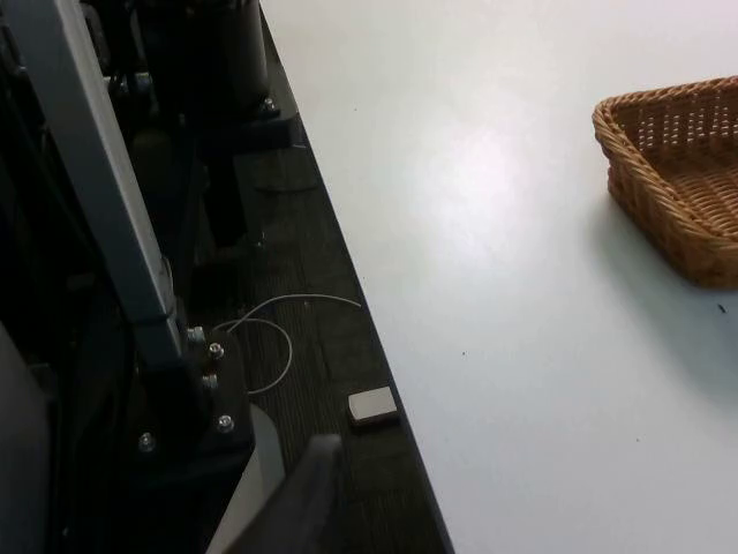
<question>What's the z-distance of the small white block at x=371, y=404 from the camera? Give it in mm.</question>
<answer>1327 mm, roughly.</answer>
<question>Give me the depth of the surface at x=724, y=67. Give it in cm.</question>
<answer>About 74.4 cm from the camera.</answer>
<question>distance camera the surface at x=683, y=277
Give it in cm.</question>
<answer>54.0 cm or so.</answer>
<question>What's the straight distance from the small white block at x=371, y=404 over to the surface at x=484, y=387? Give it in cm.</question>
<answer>I get 86.8 cm.</answer>
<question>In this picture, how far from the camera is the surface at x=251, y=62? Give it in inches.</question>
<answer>Approximately 21.7 in.</answer>
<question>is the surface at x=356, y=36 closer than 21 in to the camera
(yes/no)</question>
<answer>no</answer>
